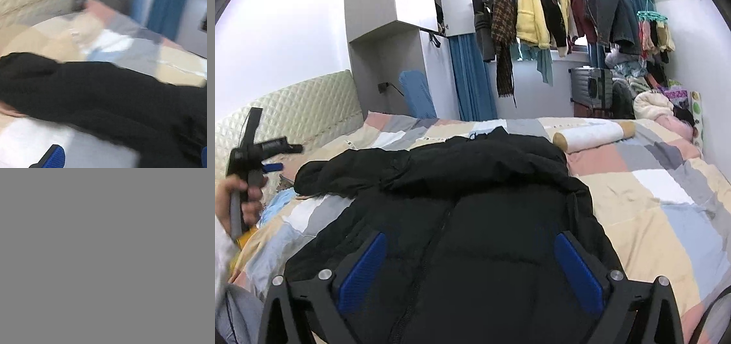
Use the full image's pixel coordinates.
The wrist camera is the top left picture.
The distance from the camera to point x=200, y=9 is 1863 millimeters.
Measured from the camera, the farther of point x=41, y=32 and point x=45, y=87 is point x=41, y=32.
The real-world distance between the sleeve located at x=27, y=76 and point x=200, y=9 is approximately 2341 millimeters.
